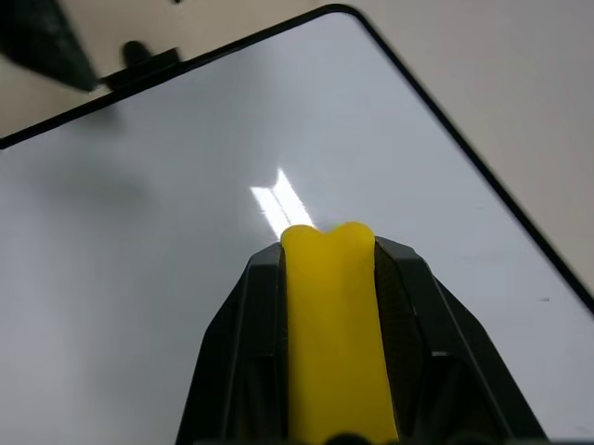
**Question:** Depth estimate for the point at (304, 244), please. Report lengths in cm. Number only.
**Answer:** 9.4

**Question:** Tell me how far into the scene the point at (380, 82) sits, measured from the camera. Report lengths in cm. Number only.
**Answer:** 13.6

**Question:** What's the 3D distance the point at (443, 339) to the point at (445, 133) (cm)? Number only.
**Answer:** 8.8

**Question:** Is the point at (445, 133) at less than 29 cm from the camera?
**Answer:** Yes.

**Question:** If I drew a straight line from the point at (380, 82) to the point at (290, 271), how long would it be (cm)? Number only.
**Answer:** 8.6

